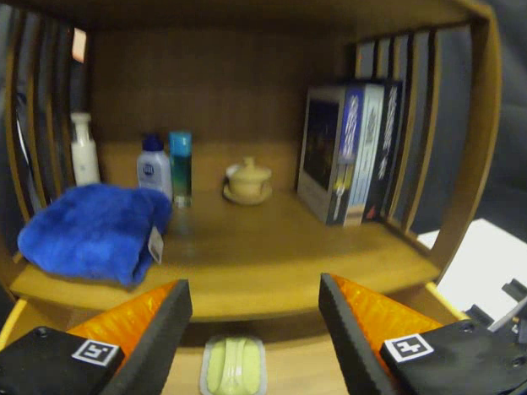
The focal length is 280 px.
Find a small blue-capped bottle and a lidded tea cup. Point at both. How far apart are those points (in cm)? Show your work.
Small blue-capped bottle: pixel (153, 166), depth ≈ 44.7 cm
Lidded tea cup: pixel (248, 181), depth ≈ 47.7 cm
Offset in the image plane ≈ 16.4 cm
Depth offset = 47.7 − 44.7 = 3.0 cm
Distance = √(offset in the image plane² + depth offset²) = √(16.4² + 3.0²) = 16.7 cm
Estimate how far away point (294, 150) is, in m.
0.58
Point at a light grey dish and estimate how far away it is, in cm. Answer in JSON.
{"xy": [234, 369], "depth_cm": 23.1}
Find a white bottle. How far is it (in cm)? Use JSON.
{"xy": [84, 149], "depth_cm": 39.3}
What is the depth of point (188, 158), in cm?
45.6
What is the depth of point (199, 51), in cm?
47.3
